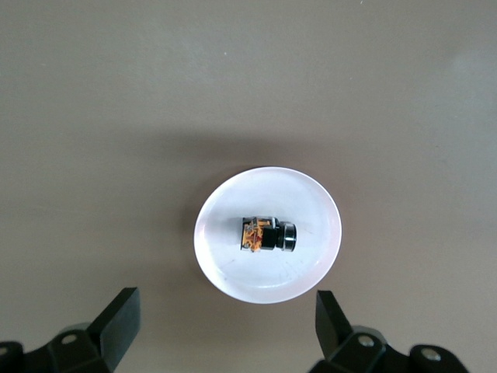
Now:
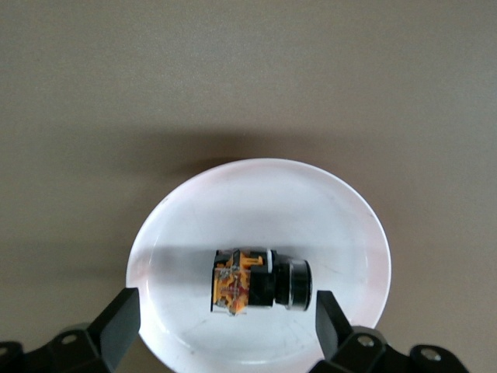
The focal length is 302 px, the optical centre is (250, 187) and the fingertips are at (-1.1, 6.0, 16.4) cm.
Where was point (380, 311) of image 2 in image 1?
[334, 256]
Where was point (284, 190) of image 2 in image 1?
[283, 184]
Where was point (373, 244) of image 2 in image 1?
[331, 217]
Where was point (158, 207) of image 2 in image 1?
[213, 193]
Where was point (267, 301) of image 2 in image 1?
[271, 245]
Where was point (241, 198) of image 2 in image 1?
[258, 188]
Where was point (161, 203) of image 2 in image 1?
[215, 190]
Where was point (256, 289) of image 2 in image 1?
[266, 238]
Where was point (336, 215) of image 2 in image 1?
[311, 199]
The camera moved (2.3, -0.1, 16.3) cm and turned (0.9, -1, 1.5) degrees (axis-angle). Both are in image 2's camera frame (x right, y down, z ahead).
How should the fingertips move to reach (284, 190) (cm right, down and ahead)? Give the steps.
In image 1: (283, 184)
Lens distortion: small
Corrected for the turn = (283, 184) rotated by (-0.9, 1, -1.5) degrees = (288, 188)
Parallax in x = 288 - 284 = 4 px, too small to triangulate
Estimated depth ≈ 20.6 cm
Right of the camera = (x - centre x) · depth / focal length = (284 - 250) · 20.6 / 302 = 2.3 cm
Down from the camera = (y - centre y) · depth / focal length = (190 - 187) · 20.6 / 302 = 0.2 cm
From the fingertips = (right, down, depth) - fingertips = (2.3, 0.2, 20.6) - (-1.1, 6.0, 16.4) = (3.4, -5.8, 4.2) cm
Would closing now pinch that exact spot? no
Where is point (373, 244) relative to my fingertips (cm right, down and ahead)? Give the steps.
In image 1: (331, 217)
Lens distortion: small
Corrected for the turn = (331, 217) rotated by (-0.9, 1, -1.5) degrees = (338, 220)
Parallax in x = 338 - 373 = -35 px
Pixels from centre = 338 - 250 = 88 px
Depth = (focal length · move right - pixels from centre · move ahead) / parallax = (302 · 2.3 - 88 · 16.3) / (-35) = (694.6 - 1434.4) / (-35) = -739.8 / (-35) = 21.1 cm
Right of the camera ≈ 8.7 cm
Down from the camera ≈ 4.0 cm
From the fingertips = (right, down, depth) - fingertips = (8.7, 4.0, 21.1) - (-1.1, 6.0, 16.4) = (9.8, -2.0, 4.7) cm
Would closing now pinch that exact spot? no
